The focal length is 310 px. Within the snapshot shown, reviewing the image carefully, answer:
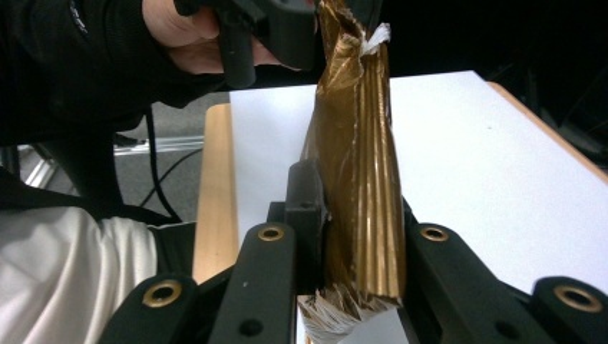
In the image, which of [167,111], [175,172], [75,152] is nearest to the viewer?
[75,152]

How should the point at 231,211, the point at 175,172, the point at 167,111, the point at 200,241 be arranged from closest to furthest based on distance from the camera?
the point at 200,241 → the point at 231,211 → the point at 175,172 → the point at 167,111

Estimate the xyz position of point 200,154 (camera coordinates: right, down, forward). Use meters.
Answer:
(-0.467, -0.079, 1.409)

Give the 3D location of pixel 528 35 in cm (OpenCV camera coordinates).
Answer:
(93.4, -56.7, 128.3)

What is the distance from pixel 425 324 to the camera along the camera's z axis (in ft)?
0.218

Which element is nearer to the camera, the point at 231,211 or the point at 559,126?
the point at 231,211

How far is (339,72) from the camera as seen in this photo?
8.6 centimetres

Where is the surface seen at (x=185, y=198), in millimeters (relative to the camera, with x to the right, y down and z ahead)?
(-466, 106, 1231)

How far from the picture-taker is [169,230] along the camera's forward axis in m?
0.446

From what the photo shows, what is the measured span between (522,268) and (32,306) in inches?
19.59

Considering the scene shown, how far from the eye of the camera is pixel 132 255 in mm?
390

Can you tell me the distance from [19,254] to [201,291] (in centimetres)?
38.1

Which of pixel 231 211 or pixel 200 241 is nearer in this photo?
pixel 200 241

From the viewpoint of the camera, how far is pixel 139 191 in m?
1.256

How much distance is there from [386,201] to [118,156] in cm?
157.4

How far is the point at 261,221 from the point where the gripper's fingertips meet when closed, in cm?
27.9

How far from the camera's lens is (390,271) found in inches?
2.50

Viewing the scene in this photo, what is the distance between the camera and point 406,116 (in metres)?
0.531

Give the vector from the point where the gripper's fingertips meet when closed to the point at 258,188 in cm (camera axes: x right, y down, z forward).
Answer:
(-6.8, 1.6, 30.5)

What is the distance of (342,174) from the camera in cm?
7.8

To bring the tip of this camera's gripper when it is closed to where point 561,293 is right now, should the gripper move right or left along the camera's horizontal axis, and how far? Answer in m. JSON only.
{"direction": "right", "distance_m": 0.037}

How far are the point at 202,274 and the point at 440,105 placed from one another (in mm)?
473

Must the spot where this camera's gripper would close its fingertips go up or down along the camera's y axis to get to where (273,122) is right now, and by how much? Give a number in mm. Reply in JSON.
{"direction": "up", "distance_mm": 88}

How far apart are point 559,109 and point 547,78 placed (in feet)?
0.477

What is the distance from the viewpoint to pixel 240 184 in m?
0.423

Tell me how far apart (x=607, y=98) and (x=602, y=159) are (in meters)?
0.295

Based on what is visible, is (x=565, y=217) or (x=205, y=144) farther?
(x=205, y=144)
